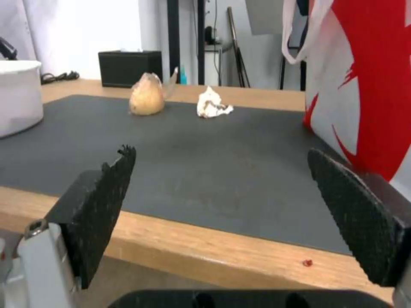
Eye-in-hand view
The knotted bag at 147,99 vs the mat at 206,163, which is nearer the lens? The mat
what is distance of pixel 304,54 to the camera Around 29.3 centimeters
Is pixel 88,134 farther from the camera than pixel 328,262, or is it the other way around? Pixel 88,134
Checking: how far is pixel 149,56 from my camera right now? Around 74.1 centimeters
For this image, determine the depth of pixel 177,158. Around 35.4 centimeters
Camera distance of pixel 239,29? Around 275.6 centimeters
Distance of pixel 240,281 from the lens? Around 19.5 centimeters
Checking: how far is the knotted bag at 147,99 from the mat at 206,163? Around 23.7 centimeters
